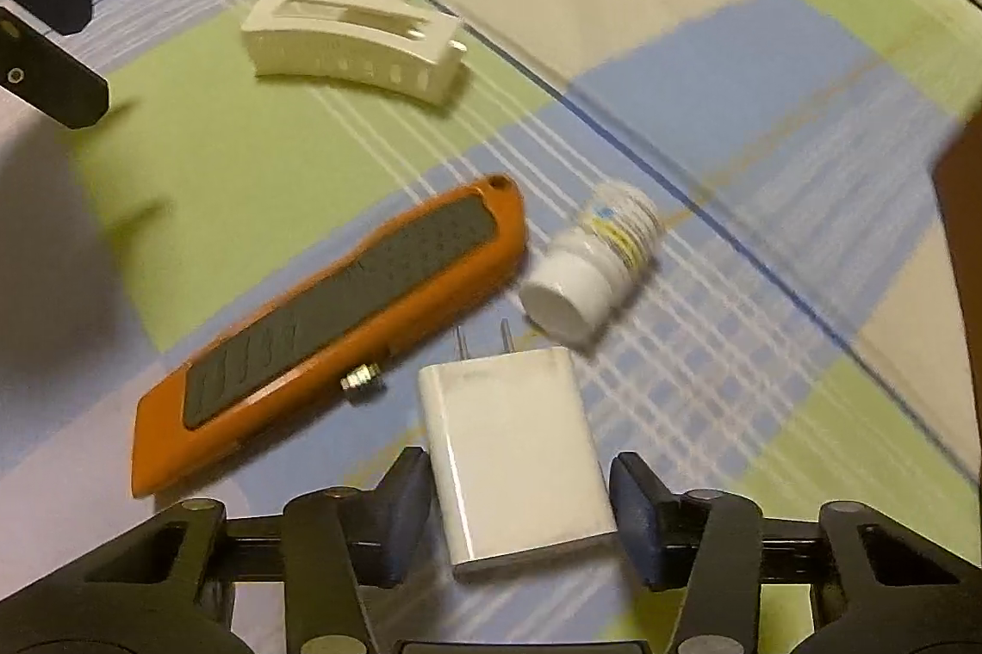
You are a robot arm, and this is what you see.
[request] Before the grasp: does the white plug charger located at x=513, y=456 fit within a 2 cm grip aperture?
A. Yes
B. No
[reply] B
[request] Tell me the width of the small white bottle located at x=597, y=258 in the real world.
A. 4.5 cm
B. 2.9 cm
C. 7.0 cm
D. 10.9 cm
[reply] B
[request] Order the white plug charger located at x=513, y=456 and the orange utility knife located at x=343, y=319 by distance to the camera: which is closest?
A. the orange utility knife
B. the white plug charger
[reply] B
